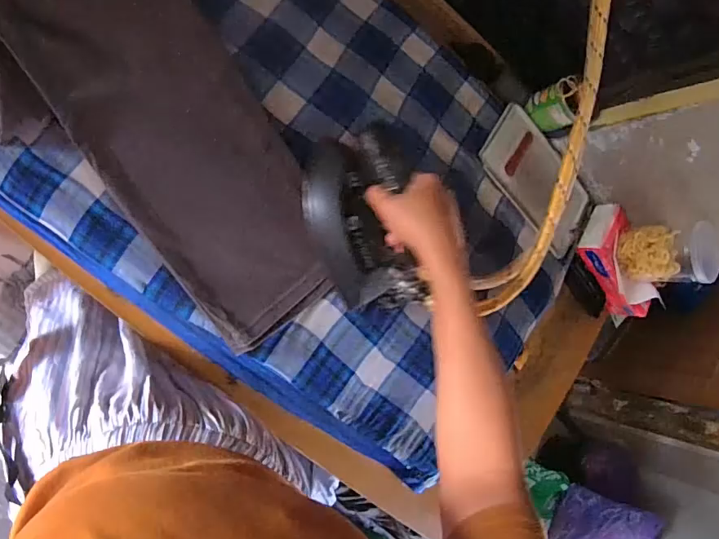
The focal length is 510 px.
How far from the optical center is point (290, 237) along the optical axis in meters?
0.558

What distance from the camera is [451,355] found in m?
0.425

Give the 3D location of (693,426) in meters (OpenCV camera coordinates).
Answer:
(1.001, 0.405, 1.175)

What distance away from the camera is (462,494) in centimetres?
35.2

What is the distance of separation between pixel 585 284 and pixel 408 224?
0.449m

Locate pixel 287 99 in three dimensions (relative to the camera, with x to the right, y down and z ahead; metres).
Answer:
(-0.077, -0.199, 0.563)

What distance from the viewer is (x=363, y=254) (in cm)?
56.6

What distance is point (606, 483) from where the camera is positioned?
1362 mm

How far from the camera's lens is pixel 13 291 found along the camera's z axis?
0.993 metres

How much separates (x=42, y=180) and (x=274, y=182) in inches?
9.94

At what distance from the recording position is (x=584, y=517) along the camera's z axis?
1.211 meters

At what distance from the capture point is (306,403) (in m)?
0.575

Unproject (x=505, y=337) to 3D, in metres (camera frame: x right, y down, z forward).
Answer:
(0.206, 0.089, 0.679)

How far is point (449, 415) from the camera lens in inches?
16.08
